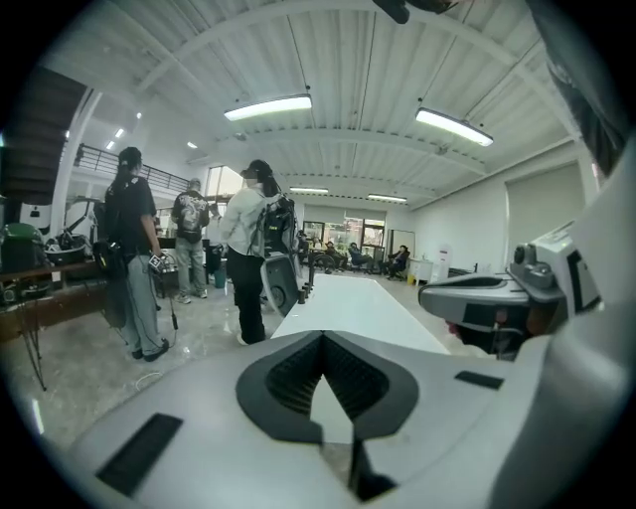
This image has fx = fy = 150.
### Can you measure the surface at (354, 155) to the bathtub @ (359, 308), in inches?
The distance is about 128.9 inches.

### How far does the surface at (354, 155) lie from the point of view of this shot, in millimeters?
Looks like 2934 millimeters.

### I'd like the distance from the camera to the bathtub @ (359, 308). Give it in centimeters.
Estimated at 96.2 centimeters.

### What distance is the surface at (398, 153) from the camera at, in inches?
Roughly 100.1 inches from the viewpoint.

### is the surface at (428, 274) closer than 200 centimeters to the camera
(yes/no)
No

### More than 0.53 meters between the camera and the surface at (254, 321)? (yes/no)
Yes

